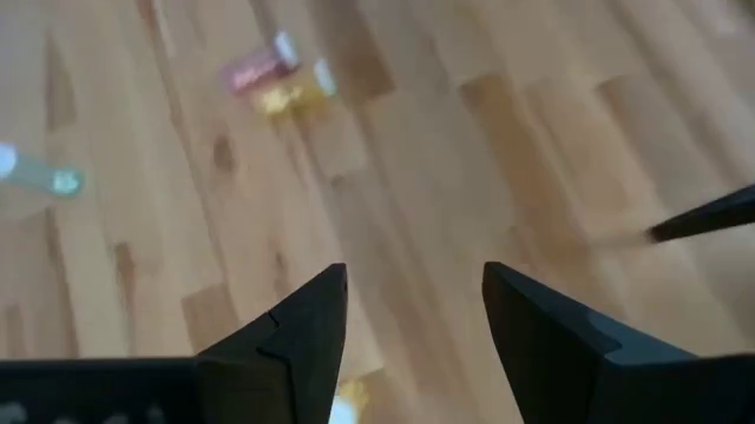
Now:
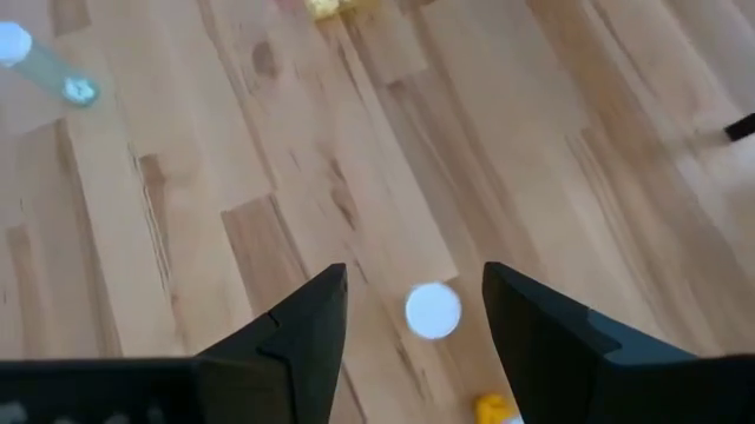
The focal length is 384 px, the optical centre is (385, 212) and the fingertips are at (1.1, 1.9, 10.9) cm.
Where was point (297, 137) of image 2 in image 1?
[249, 230]
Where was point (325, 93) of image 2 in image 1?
[273, 186]
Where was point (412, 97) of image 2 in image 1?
[351, 192]
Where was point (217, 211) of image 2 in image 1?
[178, 298]
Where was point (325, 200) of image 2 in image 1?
[267, 289]
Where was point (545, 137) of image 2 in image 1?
[474, 234]
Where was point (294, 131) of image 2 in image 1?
[245, 223]
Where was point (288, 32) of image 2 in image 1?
[245, 127]
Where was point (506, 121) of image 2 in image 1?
[437, 218]
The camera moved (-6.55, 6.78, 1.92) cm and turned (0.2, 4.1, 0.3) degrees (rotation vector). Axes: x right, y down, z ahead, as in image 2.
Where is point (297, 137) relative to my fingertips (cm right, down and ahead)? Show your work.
Same point in image 1: (249, 230)
Lens distortion: small
Corrected for the turn = (249, 230) rotated by (-0.2, -4.1, -0.3) degrees = (217, 233)
Disparity in y = 233 - 137 = 96 px
Pixels from centre = 233 - 212 = 21 px
Depth = (focal length · move down - pixels from centre · move ahead) / disparity = (384 · 6.78 - 21 · 1.92) / 96 = (2603.52 - 40.32) / 96 = 2563.2 / 96 = 26.7 cm
Right of the camera = (x - centre x) · depth / focal length = (297 - 385) · 26.7 / 384 = -6.1 cm
Down from the camera = (y - centre y) · depth / focal length = (137 - 212) · 26.7 / 384 = -5.2 cm
Offset = (right, down, depth) - fingertips = (-6.1, -5.2, 26.7) - (1.1, 1.9, 10.9) = (-7.2, -7.1, 15.8) cm
If I closed now, would that point be between the fingertips? no
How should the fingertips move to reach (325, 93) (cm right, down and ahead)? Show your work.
Same point in image 1: (273, 186)
Lens distortion: small
Corrected for the turn = (273, 186) rotated by (-0.2, -4.1, -0.3) degrees = (242, 187)
Disparity in y = 187 - 93 = 94 px
Pixels from centre = 187 - 212 = -25 px
Depth = (focal length · move down - pixels from centre · move ahead) / disparity = (384 · 6.78 - (-25) · 1.92) / 94 = (2603.52 - (-48)) / 94 = 2651.52 / 94 = 28.2 cm
Right of the camera = (x - centre x) · depth / focal length = (325 - 385) · 28.2 / 384 = -4.4 cm
Down from the camera = (y - centre y) · depth / focal length = (93 - 212) · 28.2 / 384 = -8.7 cm
Offset = (right, down, depth) - fingertips = (-4.4, -8.7, 28.2) - (1.1, 1.9, 10.9) = (-5.5, -10.6, 17.3) cm
If I closed now, would that point be between the fingertips? no
